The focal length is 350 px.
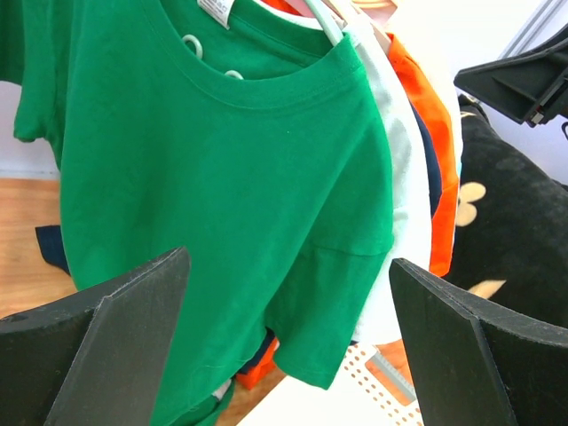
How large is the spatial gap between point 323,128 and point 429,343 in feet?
0.542

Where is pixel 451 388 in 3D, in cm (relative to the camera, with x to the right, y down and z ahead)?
(4.2, 4.5, 9.0)

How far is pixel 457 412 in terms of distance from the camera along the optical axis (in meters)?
0.086

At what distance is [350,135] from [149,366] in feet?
0.584

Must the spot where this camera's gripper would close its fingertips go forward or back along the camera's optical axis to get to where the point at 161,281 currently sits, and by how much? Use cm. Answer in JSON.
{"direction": "back", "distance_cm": 3.2}

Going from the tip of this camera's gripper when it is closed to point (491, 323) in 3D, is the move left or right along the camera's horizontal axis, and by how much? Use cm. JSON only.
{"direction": "right", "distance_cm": 4.5}

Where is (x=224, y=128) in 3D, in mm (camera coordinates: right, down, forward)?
(-52, -70, 275)

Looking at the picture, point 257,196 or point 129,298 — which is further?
point 257,196

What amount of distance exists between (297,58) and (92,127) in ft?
0.680

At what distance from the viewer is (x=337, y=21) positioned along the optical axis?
242 mm

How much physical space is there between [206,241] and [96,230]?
0.498 ft

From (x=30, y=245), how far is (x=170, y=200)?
1.003 feet

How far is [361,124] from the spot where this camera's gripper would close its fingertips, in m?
0.119

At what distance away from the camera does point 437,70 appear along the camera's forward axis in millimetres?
329

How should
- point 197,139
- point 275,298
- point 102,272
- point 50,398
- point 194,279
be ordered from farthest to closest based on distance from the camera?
1. point 102,272
2. point 275,298
3. point 194,279
4. point 197,139
5. point 50,398

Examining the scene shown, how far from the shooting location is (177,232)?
1.114 ft

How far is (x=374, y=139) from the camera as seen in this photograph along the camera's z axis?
0.750 ft

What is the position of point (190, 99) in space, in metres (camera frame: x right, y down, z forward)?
(-0.081, -0.096, 0.284)

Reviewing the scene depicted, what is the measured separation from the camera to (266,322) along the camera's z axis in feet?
1.182

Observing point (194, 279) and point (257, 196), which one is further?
point (194, 279)

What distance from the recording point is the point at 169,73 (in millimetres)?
283

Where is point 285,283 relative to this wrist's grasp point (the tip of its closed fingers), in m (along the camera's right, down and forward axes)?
(-0.003, 0.046, 0.184)

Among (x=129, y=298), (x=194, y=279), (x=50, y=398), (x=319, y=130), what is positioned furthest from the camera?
(x=194, y=279)

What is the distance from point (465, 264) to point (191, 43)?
0.591 m

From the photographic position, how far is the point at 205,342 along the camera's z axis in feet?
1.005

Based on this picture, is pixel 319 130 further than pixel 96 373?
Yes

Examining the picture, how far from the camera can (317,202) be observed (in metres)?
0.250
